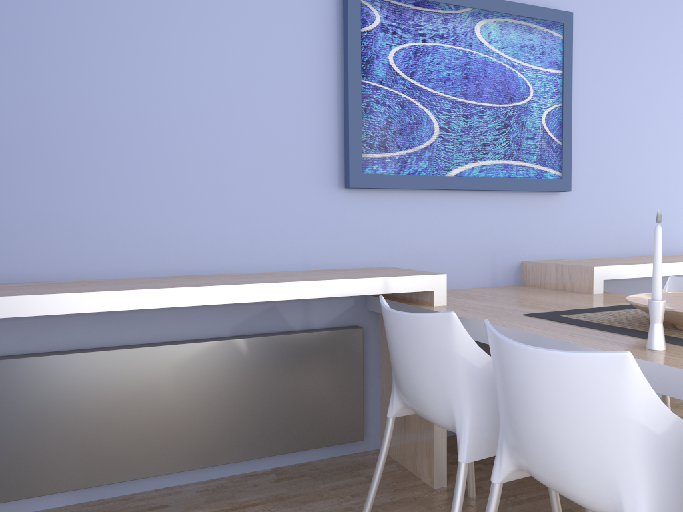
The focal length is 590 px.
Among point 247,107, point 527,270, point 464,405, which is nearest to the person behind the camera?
point 464,405

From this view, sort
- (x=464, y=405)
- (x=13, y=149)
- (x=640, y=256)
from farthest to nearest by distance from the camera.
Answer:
(x=640, y=256), (x=13, y=149), (x=464, y=405)

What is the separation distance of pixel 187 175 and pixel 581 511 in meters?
1.93

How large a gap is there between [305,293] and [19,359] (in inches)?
40.1

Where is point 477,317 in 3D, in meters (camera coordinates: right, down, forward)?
(0.46, 0.21, 2.00)

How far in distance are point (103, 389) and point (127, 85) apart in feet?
3.72

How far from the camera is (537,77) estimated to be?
2.92 meters

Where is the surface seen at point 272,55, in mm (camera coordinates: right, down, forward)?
(-285, -828, 2444)

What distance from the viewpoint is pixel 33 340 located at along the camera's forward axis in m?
2.13

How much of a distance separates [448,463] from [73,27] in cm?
228

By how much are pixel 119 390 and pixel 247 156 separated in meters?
1.03

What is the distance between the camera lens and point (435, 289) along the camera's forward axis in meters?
2.27

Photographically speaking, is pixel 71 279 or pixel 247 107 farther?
pixel 247 107

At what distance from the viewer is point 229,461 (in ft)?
7.76

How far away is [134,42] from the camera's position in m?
2.23

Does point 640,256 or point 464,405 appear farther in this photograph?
point 640,256

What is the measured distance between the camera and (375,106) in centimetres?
257

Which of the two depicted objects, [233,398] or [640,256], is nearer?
[233,398]

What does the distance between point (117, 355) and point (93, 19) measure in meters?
1.24

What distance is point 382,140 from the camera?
259 cm

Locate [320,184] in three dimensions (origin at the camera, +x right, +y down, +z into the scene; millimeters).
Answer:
(-91, -310, 2554)

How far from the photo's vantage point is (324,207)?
2.57 meters

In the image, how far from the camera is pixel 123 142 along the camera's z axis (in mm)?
2228
